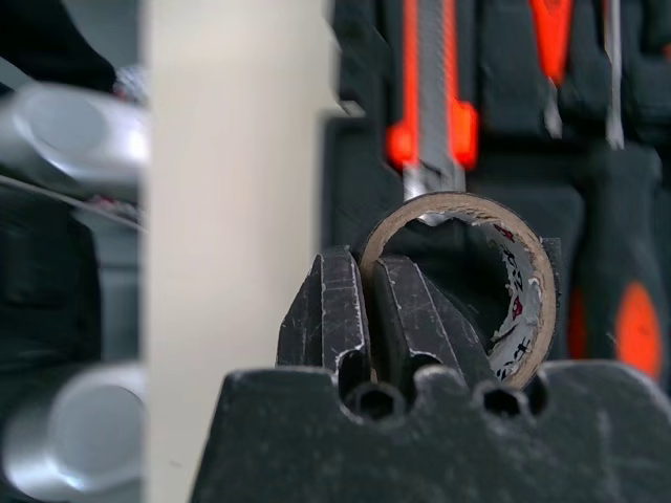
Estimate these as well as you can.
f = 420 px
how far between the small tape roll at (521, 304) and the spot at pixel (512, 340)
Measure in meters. Close to 0.011m.
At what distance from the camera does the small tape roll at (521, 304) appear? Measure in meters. 0.114m or so.
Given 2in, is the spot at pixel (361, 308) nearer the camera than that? no
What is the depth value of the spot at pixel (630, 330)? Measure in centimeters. Close to 11.7cm.
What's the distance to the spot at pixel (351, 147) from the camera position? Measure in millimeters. The spot at pixel (351, 147) sits about 137mm away.
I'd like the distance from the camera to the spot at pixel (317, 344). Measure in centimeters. It's 6.7cm away.
